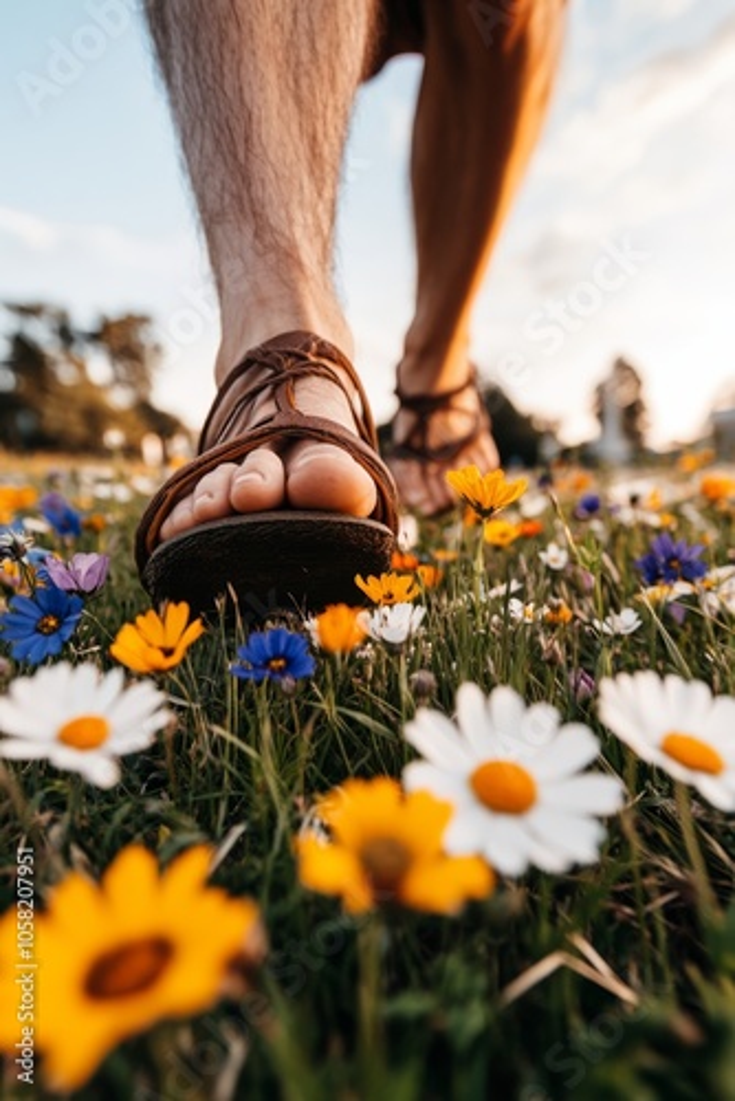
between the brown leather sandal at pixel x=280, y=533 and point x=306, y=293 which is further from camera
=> Point x=306, y=293
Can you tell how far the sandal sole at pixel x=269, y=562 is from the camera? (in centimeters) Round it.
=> 41 centimetres
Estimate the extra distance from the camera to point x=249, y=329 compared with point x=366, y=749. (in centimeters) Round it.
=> 17 centimetres
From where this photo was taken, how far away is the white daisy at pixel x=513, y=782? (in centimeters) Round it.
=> 25 centimetres
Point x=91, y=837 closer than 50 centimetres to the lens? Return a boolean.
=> True
